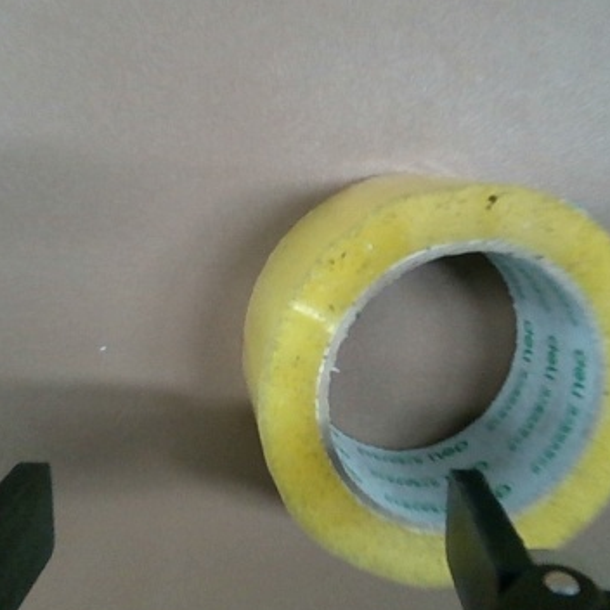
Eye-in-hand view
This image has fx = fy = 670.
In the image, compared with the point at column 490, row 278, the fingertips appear lower.
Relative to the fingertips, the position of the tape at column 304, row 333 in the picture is higher.
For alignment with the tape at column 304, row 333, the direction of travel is right.
